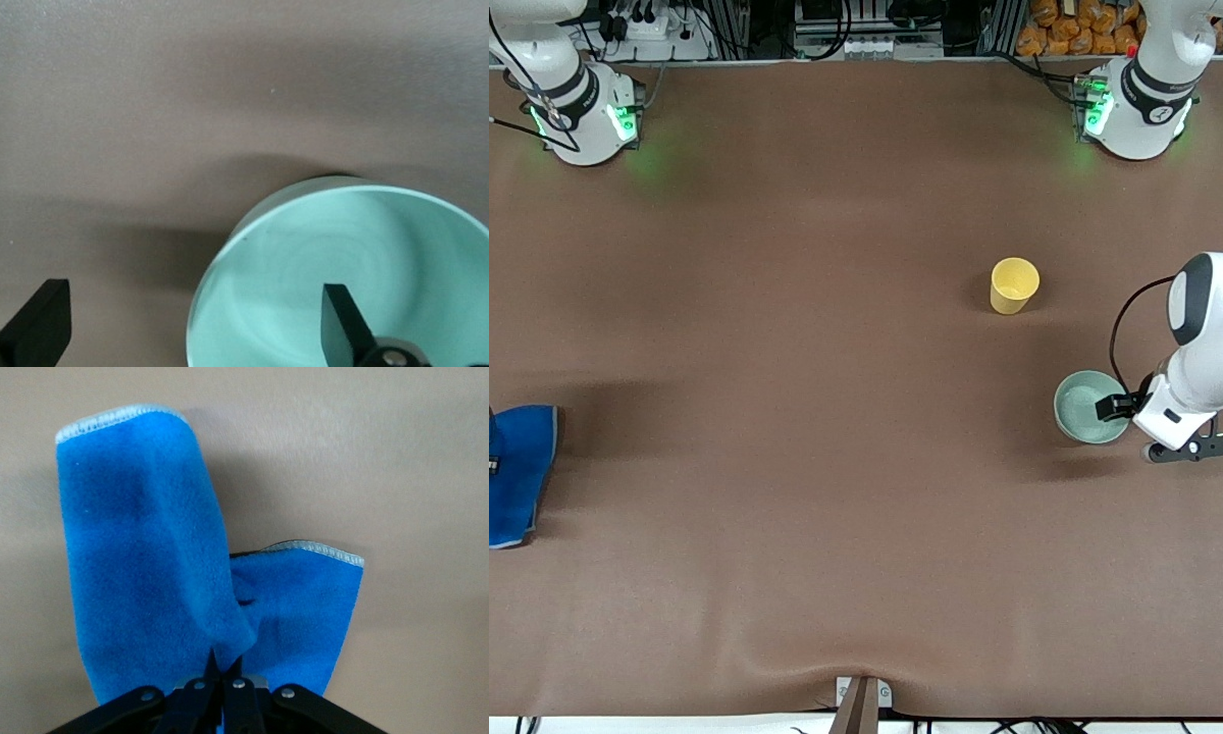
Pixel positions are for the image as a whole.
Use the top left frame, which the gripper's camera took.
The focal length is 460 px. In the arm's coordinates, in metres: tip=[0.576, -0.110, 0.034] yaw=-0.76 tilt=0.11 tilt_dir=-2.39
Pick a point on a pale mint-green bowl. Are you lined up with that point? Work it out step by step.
Pale mint-green bowl: pixel (398, 262)
Spot straight below the gripper: (196, 311)
Gap right in the image ~ 0.086 m
Gap up in the image ~ 0.000 m
Image right, in the arm's axes = (cos(yaw), sin(yaw)) = (cos(-0.76), sin(-0.76)) = (0.725, -0.689)
Image up, in the arm's axes = (-sin(yaw), cos(yaw)) = (0.689, 0.725)
Move = gap right * image right + gap up * image up = 0.086 * (0.725, -0.689) + 0.000 * (0.689, 0.725) = (0.062, -0.059) m
Goal = tip + move = (0.576, -0.110) + (0.062, -0.059) = (0.638, -0.169) m
Length of the move = sqrt(0.062**2 + (-0.059)**2) = 0.086 m
Lined up (within 0.02 m)? 0.086 >= 0.02, so no
